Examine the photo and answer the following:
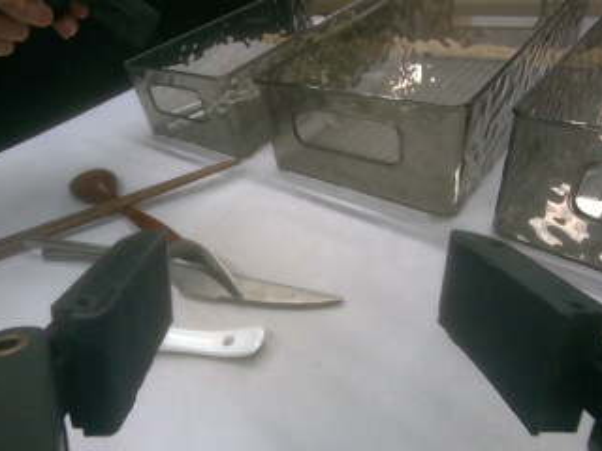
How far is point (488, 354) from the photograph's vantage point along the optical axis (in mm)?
89

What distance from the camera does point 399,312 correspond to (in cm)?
21.7

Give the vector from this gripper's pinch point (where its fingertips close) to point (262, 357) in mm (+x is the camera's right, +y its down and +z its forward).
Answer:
(-20, 61, 95)

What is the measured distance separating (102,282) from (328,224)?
0.22m

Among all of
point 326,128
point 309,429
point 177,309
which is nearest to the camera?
point 309,429

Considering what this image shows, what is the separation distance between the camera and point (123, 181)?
0.37 meters

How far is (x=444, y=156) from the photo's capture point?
238 mm

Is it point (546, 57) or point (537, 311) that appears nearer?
point (537, 311)

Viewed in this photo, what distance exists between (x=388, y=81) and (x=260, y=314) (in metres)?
0.31

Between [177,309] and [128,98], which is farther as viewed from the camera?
[128,98]

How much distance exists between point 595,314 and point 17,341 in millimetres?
92

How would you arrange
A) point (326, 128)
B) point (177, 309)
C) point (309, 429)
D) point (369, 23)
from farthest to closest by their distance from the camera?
point (369, 23) > point (326, 128) > point (177, 309) > point (309, 429)

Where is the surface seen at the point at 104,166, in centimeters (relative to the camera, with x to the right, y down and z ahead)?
(-19.8, -6.0, 39.6)

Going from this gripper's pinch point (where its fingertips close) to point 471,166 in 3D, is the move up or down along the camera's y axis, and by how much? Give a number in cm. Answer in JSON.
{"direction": "up", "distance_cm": 4.2}

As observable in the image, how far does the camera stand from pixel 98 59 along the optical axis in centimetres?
106.1

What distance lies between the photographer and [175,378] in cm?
20.5

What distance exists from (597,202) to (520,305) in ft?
0.51

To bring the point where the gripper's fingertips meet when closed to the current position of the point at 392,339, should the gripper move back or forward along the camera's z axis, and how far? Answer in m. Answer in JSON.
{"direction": "forward", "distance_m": 0.094}

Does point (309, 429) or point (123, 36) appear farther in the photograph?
point (123, 36)

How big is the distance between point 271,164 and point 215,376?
195 millimetres

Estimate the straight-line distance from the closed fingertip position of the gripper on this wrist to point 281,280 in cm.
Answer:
13.7

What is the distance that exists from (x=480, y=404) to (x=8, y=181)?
0.46 meters

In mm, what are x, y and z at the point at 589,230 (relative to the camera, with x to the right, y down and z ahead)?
(139, 2, 208)

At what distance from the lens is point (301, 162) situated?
31.7cm

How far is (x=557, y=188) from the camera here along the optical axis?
8.10 inches

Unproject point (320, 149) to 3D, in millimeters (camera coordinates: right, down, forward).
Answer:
(13, -54, 294)

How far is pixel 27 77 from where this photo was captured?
992mm
